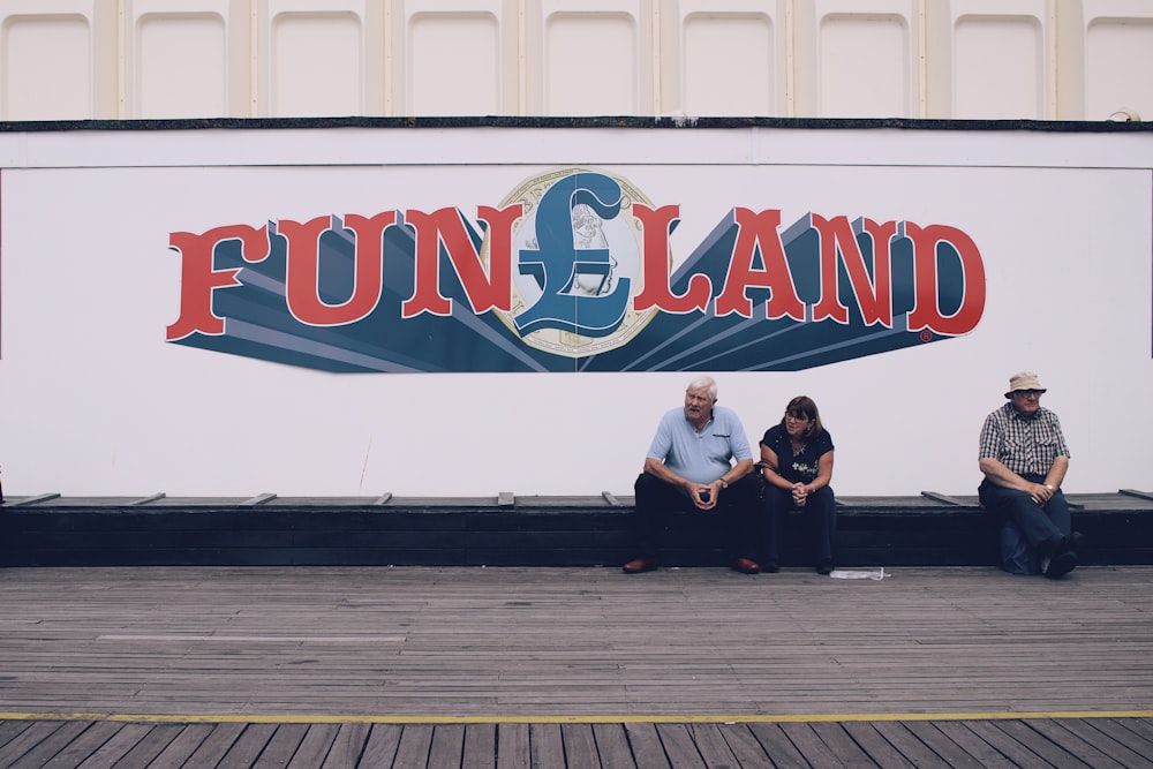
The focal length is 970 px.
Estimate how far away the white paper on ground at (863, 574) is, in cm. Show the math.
Endpoints: (828, 574), (891, 575)
Actual size ~ 38.7 cm
Apparent size = sqrt((891 - 828)**2 + (575 - 574)**2) = 63 px
Depth = focal length * actual size / apparent size = 970 * 38.7 / 63 = 595.9 cm
